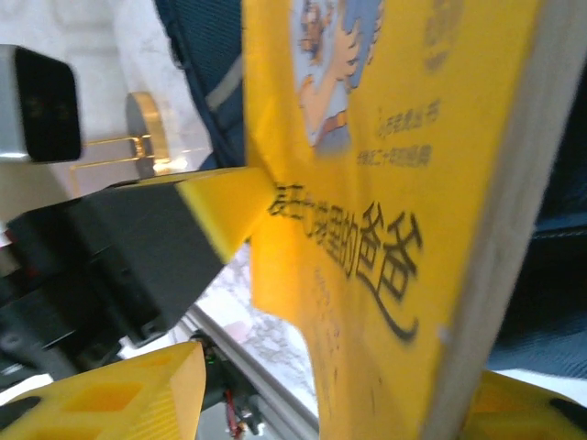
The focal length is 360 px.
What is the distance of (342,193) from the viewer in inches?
4.13

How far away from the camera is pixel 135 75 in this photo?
1.780 feet

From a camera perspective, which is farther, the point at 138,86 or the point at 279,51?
the point at 138,86

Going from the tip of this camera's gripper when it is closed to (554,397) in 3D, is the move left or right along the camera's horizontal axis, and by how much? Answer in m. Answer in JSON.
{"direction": "right", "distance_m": 0.046}

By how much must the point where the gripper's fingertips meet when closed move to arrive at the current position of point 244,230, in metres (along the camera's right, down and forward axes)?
(-0.020, -0.033, 0.048)

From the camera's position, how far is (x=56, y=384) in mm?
68

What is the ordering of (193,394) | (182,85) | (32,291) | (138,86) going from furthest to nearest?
(138,86)
(182,85)
(32,291)
(193,394)

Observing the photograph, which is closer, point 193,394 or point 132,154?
point 193,394

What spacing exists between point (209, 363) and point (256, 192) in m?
0.42

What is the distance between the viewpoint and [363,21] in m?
0.09

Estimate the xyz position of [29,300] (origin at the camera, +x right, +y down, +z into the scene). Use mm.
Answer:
(-89, 26, 120)

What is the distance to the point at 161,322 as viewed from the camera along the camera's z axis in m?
0.14

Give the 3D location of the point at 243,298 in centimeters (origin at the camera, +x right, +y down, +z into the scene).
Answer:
(-5.4, 8.1, 38.9)

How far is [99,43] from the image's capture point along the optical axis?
2.099ft

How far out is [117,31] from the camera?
0.57m

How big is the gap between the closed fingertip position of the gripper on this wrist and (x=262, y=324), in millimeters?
276

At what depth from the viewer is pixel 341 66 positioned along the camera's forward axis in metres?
0.10

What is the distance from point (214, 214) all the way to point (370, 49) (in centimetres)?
7.8

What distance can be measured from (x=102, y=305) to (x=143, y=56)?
446 mm

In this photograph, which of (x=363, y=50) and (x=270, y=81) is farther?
(x=270, y=81)

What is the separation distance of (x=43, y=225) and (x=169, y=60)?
335mm

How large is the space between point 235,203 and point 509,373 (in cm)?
12.9

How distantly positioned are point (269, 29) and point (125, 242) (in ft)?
0.32

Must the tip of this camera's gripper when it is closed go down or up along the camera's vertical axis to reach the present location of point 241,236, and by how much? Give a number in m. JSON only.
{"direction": "up", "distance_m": 0.031}

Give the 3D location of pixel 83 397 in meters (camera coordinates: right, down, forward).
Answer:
(-0.039, 0.032, 0.066)

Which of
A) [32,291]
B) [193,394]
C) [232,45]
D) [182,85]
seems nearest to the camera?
[193,394]

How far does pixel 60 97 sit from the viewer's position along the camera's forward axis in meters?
0.16
